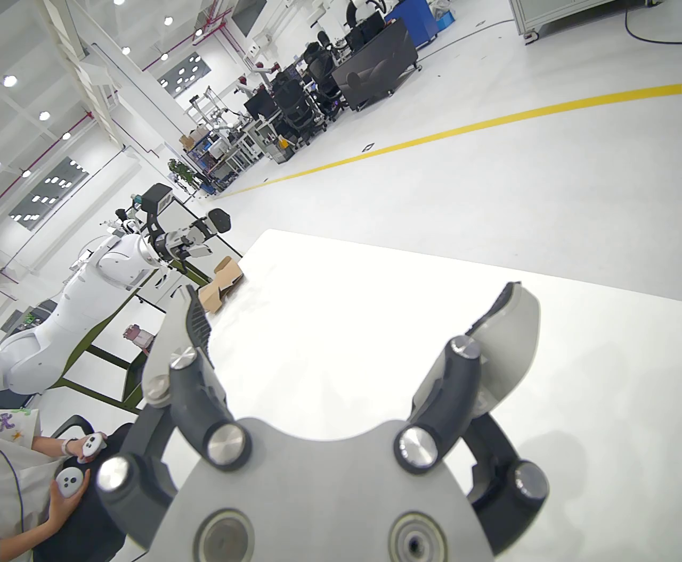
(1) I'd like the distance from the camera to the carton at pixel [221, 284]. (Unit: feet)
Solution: 2.3 feet
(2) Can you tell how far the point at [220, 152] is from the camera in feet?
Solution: 15.2 feet
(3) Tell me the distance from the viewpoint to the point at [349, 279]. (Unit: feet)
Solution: 1.5 feet
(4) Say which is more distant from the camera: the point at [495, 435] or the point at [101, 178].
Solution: The point at [101, 178]
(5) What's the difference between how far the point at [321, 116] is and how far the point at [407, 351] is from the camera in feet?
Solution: 11.2 feet
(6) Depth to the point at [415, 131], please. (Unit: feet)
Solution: 7.3 feet
